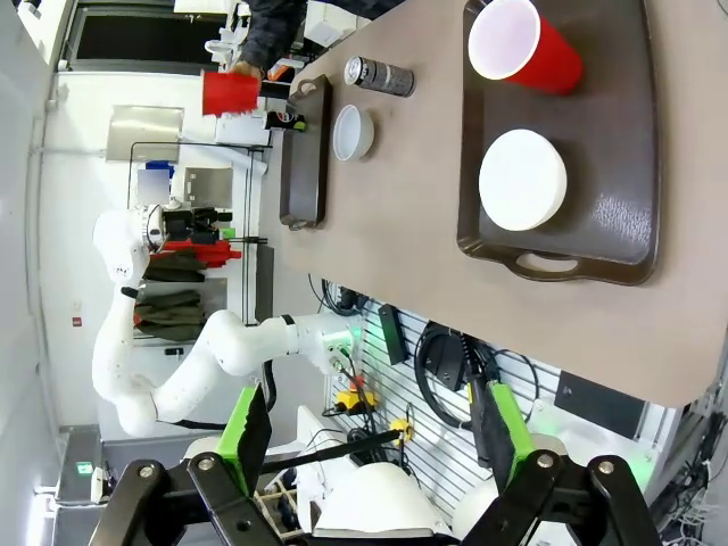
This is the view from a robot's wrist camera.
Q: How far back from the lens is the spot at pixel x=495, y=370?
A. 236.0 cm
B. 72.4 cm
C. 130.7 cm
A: B. 72.4 cm
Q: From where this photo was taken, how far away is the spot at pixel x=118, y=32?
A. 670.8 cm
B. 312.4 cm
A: B. 312.4 cm
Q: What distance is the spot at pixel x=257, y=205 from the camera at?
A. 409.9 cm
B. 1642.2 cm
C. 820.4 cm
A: A. 409.9 cm
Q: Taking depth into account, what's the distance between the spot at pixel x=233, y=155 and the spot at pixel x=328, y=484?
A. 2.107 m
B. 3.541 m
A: B. 3.541 m
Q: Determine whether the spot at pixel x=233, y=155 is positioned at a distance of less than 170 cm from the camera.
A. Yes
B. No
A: B. No
